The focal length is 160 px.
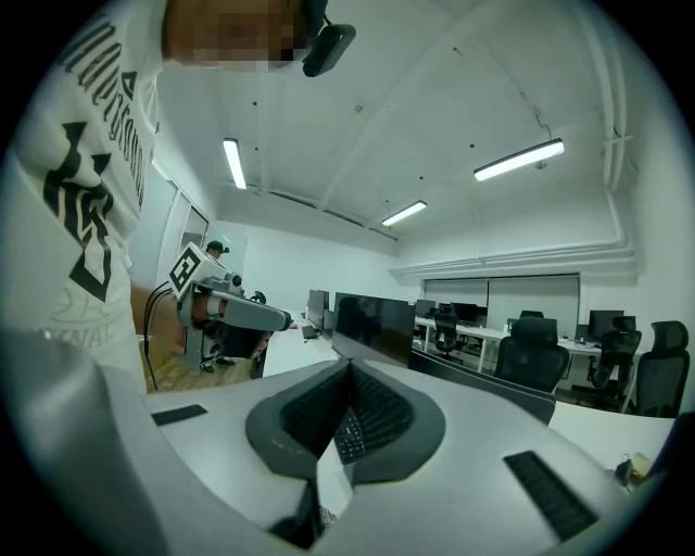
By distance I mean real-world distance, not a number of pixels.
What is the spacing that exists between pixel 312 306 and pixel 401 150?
2.758 meters

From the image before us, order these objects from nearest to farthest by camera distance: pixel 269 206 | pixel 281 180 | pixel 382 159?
1. pixel 382 159
2. pixel 281 180
3. pixel 269 206

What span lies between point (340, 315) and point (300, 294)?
10.177 feet

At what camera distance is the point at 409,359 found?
1.581 feet

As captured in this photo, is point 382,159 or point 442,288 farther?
point 442,288

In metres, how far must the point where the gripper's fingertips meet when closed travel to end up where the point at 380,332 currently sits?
0.548

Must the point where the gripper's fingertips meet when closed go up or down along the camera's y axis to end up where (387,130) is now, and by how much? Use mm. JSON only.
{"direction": "up", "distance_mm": 2236}

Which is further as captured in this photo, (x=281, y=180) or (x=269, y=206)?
(x=269, y=206)

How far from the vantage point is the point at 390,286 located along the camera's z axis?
499.1cm

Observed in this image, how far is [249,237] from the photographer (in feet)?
11.571

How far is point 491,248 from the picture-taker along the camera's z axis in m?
2.538

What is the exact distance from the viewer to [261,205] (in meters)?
3.729

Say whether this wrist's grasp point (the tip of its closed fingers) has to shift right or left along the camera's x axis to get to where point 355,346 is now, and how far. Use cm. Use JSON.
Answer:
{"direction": "right", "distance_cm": 3.7}

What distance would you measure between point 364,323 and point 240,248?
3867 mm

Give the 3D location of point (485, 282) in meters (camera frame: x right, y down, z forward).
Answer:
(2.955, 0.091, 2.958)

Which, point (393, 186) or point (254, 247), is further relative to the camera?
point (254, 247)

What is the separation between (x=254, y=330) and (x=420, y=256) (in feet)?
15.246

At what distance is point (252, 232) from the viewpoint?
11.725ft

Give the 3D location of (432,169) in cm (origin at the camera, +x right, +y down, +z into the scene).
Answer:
(148.5, -194.2, 243.1)

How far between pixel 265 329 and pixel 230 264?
405.3 cm

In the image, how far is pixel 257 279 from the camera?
11.455 feet

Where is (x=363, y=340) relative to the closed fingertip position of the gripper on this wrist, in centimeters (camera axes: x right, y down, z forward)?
(7.0, 22.8, 61.1)

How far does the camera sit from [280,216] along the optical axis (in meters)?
3.915

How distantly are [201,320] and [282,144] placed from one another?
3.485m

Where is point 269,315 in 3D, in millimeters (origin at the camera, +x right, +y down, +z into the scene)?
(-97, 45, 187)

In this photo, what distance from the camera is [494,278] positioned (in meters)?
2.794

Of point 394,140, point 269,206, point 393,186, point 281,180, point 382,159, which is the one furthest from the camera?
point 269,206
